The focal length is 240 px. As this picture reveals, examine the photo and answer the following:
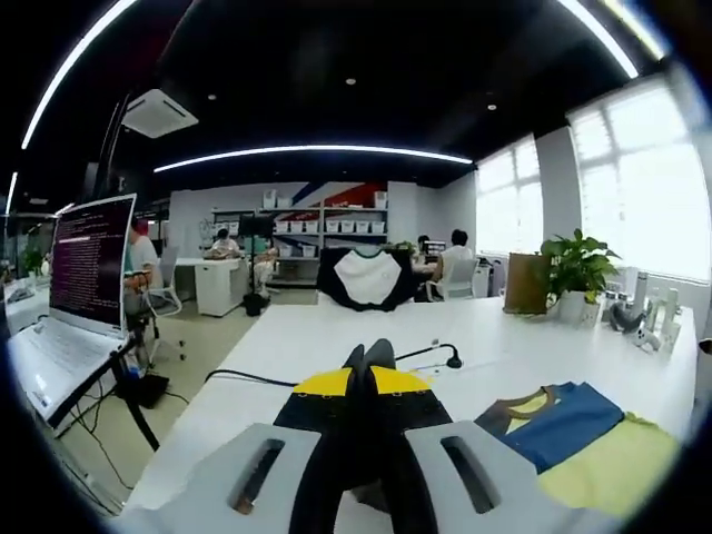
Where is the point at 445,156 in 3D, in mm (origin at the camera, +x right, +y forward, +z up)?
(1378, 3507, 1831)

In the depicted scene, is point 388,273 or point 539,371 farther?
point 388,273

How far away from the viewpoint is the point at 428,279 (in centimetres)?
316.6

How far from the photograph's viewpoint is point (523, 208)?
9.015 feet

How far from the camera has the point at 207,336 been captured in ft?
6.964

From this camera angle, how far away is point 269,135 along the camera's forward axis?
302.8 cm

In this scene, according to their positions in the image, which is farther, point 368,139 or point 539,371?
point 368,139

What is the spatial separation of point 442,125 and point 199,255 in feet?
19.158

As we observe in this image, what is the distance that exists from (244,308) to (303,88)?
3282 mm

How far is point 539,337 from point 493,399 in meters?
0.397

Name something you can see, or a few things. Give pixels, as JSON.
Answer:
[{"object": "black cable", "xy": [454, 362]}, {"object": "laptop", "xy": [83, 278]}, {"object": "blue panel", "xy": [562, 414]}]

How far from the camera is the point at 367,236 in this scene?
16.612 ft

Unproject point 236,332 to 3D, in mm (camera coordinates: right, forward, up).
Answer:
(-1519, 2400, -805)

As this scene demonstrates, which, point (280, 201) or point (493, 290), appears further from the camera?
point (280, 201)

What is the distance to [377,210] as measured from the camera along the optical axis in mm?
5091

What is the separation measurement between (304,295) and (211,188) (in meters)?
3.758

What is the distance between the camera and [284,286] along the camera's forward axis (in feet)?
15.650

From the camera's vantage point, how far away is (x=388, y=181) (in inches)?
203.42
